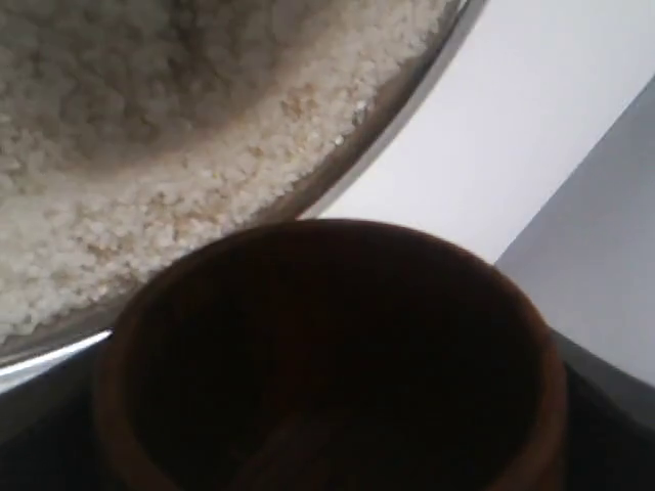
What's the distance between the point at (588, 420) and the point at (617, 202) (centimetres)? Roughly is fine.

approximately 49 cm

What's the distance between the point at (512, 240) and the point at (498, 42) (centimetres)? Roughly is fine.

approximately 26 cm

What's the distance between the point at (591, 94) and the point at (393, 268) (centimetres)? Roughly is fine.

approximately 25 cm

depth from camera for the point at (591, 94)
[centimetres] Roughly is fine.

approximately 30 cm

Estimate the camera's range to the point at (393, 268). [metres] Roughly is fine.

approximately 0.11 m

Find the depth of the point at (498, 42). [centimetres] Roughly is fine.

approximately 21 cm

